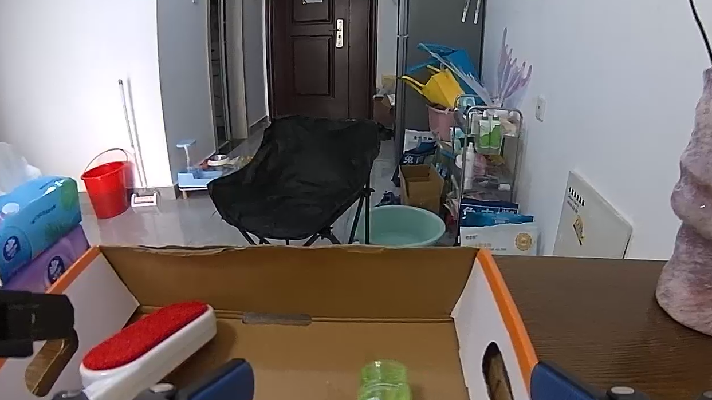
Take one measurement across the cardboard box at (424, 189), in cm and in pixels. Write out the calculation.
Physical size ≈ 20.3 cm
Edge pixels: (401, 189), (443, 189)
Apparent size = 443 - 401 = 42 px
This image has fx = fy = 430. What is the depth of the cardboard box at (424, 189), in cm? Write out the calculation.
Distance from the camera = focal length × physical size / apparent size = 430 × 20.3 / 42 = 207.8 cm
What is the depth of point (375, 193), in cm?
258.1
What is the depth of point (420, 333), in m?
0.336
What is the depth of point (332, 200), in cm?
143.1
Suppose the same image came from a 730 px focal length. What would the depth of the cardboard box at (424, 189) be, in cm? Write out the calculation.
Distance from the camera = focal length × physical size / apparent size = 730 × 20.3 / 42 = 352.8 cm
